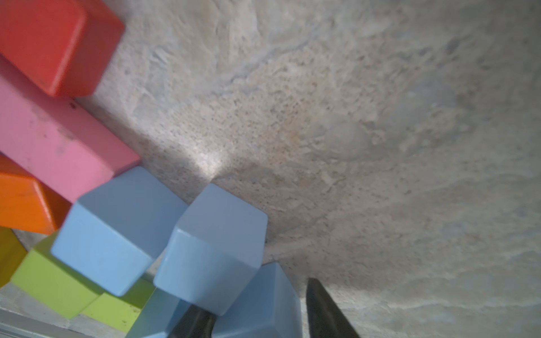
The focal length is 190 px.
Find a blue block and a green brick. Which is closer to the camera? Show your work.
Blue block: at (213, 257), depth ≈ 6.4 cm
Green brick: at (115, 311), depth ≈ 11.0 cm
Compare the depths: 6.4 < 11.0
Answer: blue block
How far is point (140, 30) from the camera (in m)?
0.07
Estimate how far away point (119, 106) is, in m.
0.08
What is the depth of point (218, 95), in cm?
7.1
